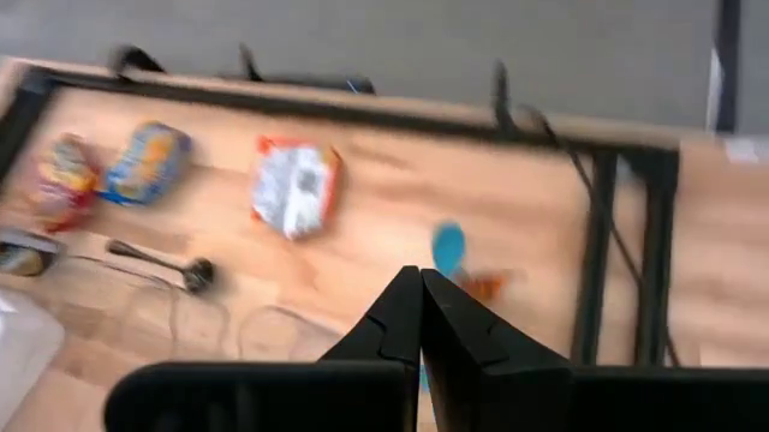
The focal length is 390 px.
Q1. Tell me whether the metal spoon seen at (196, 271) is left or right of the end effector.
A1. left

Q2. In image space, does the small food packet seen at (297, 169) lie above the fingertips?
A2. yep

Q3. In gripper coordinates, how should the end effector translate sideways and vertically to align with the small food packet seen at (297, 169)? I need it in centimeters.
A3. left: 11.9, down: 5.6

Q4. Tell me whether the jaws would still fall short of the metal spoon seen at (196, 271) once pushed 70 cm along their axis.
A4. nope

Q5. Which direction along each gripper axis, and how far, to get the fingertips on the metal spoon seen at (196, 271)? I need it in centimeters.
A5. left: 24.1, down: 17.1, forward: 32.3

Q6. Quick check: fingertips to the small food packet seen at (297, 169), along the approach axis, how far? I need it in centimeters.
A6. 37.0

